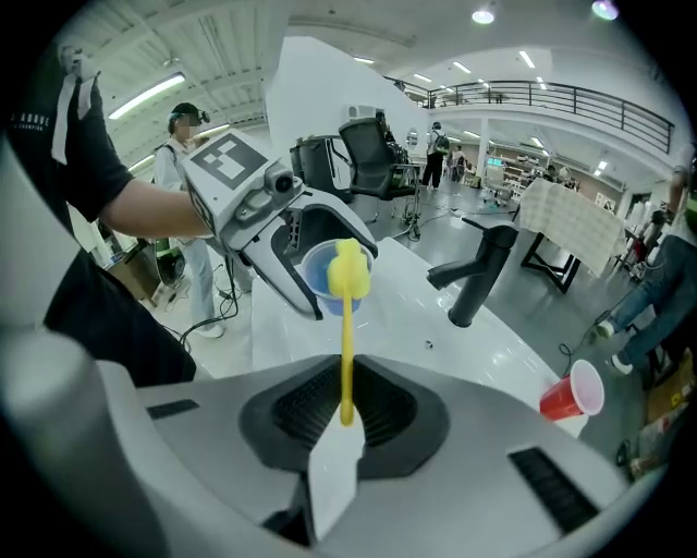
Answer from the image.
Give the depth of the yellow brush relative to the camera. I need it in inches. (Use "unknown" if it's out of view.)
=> 4.8 in
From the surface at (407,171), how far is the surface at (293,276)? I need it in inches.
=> 58.7 in
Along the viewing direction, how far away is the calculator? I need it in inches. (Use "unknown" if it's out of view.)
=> unknown
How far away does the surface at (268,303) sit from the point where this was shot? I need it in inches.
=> 13.4 in
